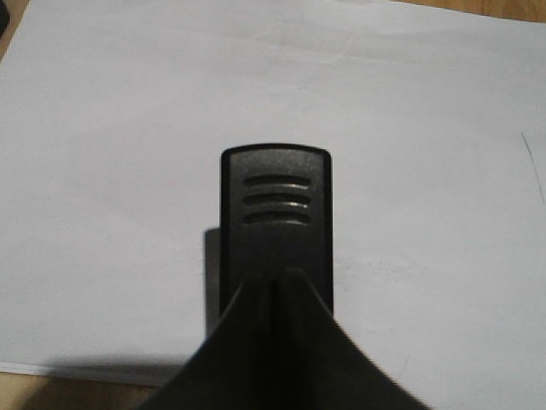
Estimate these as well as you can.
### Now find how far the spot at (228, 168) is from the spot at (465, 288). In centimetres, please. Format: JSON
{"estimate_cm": 12.2}

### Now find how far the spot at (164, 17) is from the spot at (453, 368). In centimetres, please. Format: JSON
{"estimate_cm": 22.2}

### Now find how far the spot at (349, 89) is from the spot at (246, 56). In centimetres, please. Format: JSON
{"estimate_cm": 5.6}

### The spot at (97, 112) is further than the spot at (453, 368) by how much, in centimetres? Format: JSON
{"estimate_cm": 4.5}

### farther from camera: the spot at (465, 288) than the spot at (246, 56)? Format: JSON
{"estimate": false}

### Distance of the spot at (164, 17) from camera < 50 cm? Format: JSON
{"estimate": true}

